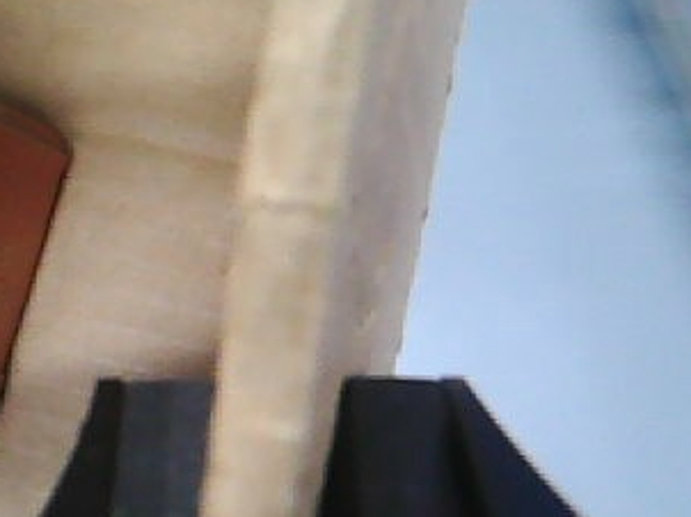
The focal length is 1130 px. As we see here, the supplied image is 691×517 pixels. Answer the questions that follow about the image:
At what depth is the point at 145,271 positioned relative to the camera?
0.265 meters

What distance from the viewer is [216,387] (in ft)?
0.279

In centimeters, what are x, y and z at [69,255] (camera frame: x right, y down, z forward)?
(-6.5, -0.1, 26.4)

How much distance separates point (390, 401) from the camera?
101 millimetres

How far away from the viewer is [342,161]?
78 mm

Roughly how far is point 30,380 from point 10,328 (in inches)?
0.71

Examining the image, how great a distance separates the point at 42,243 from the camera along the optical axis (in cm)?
25.1

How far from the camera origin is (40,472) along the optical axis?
0.834 feet

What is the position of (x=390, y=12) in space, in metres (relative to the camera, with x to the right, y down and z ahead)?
(0.004, -0.020, 0.089)

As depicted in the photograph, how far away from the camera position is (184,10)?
10.72 inches

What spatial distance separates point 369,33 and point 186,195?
18.7 centimetres

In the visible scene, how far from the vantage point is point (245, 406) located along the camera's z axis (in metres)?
0.079

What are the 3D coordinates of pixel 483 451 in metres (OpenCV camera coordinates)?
(0.011, 0.016, 0.096)

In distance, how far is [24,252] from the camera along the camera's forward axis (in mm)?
241
